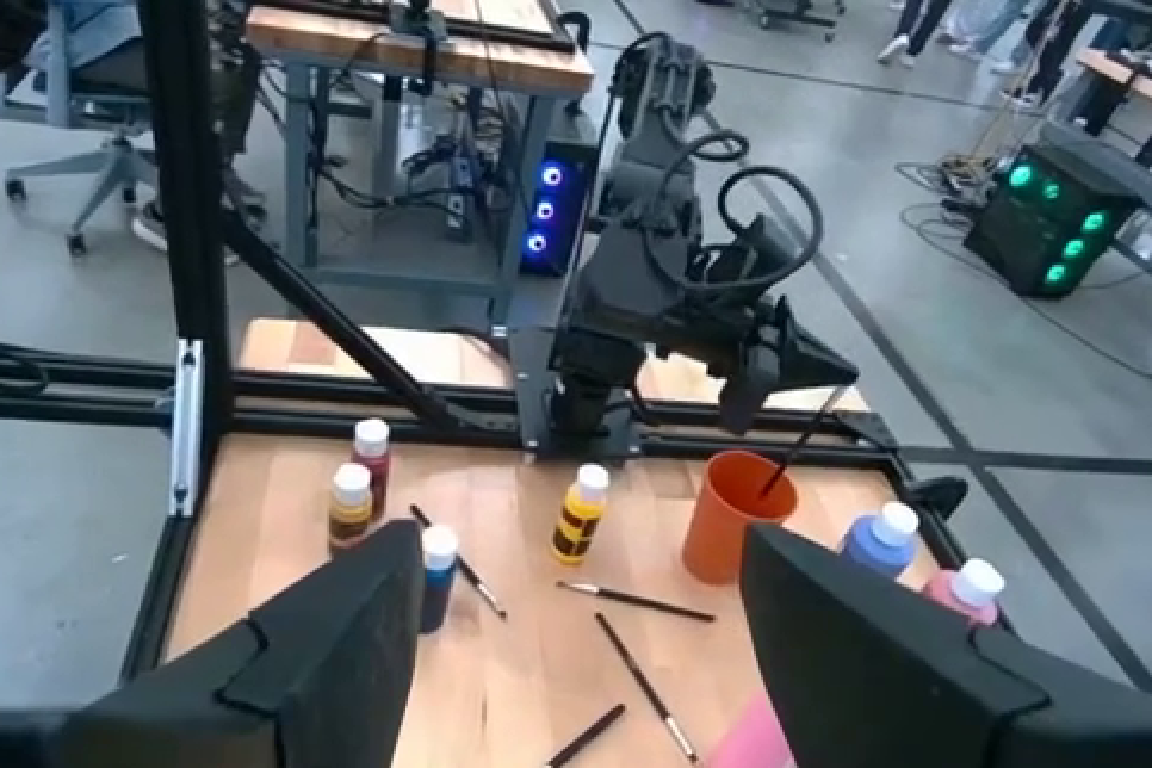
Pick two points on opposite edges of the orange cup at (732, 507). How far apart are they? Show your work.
True span ≈ 12.3 cm
Edge pixels: (685, 565), (772, 460)
Span in the image = √((772 - 685)² + (565 - 460)²) = 136 px
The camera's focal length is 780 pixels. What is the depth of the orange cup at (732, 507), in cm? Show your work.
Depth = focal length × true span / span in the image = 780 × 12.3 / 136 = 70.5 cm
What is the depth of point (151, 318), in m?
2.163
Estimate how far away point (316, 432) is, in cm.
76.2
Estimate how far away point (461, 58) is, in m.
1.740
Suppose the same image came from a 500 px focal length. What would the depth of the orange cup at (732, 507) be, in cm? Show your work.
Depth = focal length × true span / span in the image = 500 × 12.3 / 136 = 45.2 cm
